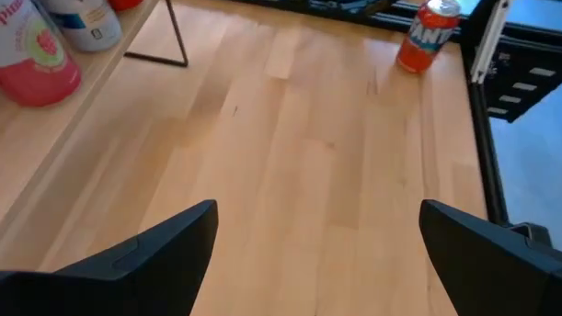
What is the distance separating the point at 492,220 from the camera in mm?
417

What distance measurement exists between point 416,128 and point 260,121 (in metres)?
0.259

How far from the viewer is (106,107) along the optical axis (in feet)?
1.558

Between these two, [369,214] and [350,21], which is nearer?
[369,214]

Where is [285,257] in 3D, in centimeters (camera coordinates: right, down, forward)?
(0.6, 12.7, 37.7)

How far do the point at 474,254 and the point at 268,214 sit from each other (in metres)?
0.341

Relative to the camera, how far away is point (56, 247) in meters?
0.369

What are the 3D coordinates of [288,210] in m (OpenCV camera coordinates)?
(0.010, 0.073, 0.408)

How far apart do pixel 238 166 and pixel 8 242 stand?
0.968ft

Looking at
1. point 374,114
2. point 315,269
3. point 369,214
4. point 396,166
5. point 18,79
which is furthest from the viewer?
point 374,114

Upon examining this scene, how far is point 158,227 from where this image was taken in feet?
0.272

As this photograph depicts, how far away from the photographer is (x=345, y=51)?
0.570m

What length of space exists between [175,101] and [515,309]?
1.631ft

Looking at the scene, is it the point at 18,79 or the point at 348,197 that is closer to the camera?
the point at 18,79

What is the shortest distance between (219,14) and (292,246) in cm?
48.0

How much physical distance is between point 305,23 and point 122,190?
45.8 cm

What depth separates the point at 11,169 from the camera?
0.853 ft

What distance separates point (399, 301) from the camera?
0.359 metres

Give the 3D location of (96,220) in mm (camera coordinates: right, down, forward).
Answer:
(-240, 81, 388)

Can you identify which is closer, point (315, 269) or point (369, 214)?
point (315, 269)

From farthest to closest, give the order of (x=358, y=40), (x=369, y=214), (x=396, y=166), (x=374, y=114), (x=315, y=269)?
1. (x=358, y=40)
2. (x=374, y=114)
3. (x=396, y=166)
4. (x=369, y=214)
5. (x=315, y=269)

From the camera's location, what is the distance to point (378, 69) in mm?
553

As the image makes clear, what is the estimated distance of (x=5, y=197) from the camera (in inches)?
9.77
